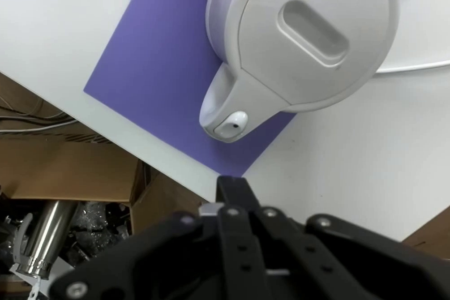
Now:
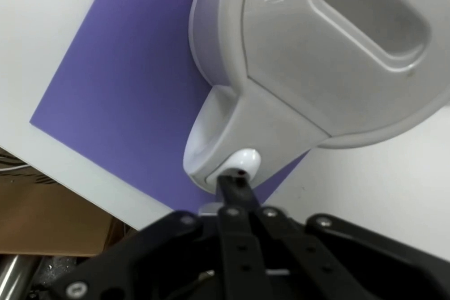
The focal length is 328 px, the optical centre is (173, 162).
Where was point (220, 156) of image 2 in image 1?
[223, 116]
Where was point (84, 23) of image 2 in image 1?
[125, 15]
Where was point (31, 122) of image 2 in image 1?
[84, 90]
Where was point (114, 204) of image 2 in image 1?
[147, 154]
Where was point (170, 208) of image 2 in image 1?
[189, 158]
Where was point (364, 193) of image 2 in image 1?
[342, 146]
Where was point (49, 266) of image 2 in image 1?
[83, 211]
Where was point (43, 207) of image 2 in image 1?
[76, 161]
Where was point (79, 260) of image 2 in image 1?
[107, 207]
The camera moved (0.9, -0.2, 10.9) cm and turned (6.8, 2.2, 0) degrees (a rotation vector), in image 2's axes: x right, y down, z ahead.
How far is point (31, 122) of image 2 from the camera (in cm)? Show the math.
In image 1: (84, 90)
Lens distortion: small
Corrected for the turn = (84, 90) rotated by (-6.8, -2.2, 0) degrees = (72, 129)
Disparity in x = 72 − 31 = 41 px
Pixels from centre = 72 − 173 = -101 px
Depth = (focal length × move right − pixels from centre × move ahead) ÷ disparity = (328 × 0.9 − (-101) × 10.9) ÷ 41 = (295.2 − (-1100.9)) ÷ 41 = 1396.1 ÷ 41 = 34.1 cm
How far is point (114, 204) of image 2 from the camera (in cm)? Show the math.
In image 1: (147, 154)
Lens distortion: small
Corrected for the turn = (147, 154) rotated by (-6.8, -2.2, 0) degrees = (134, 193)
Disparity in x = 134 − 114 = 20 px
Pixels from centre = 134 − 173 = -39 px
Depth = (focal length × move right − pixels from centre × move ahead) ÷ disparity = (328 × 0.9 − (-39) × 10.9) ÷ 20 = (295.2 − (-425.1)) ÷ 20 = 720.3 ÷ 20 = 36.0 cm
